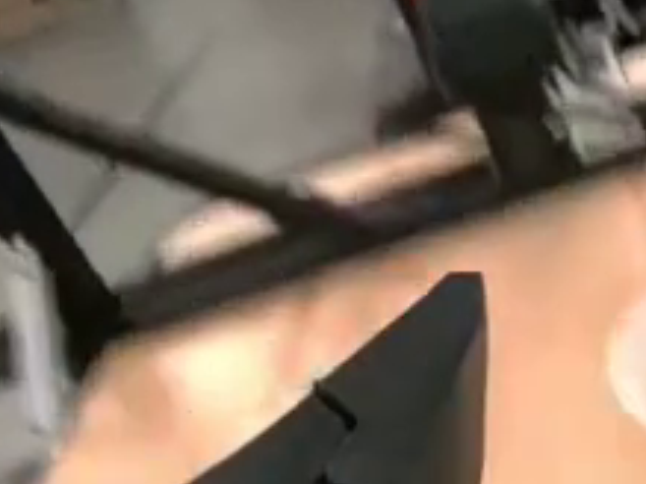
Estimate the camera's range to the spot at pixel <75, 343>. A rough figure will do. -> Its depth is about 0.77 meters.
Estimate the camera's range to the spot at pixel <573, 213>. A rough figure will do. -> Its depth is about 0.63 meters.
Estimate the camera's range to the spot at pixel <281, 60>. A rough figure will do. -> Its depth is about 3.67 meters.
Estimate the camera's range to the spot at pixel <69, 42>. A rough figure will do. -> Its depth is about 5.43 meters.
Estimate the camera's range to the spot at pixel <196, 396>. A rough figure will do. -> Its depth is about 0.66 meters.
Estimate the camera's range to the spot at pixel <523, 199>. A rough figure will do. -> Its depth is about 0.66 meters.
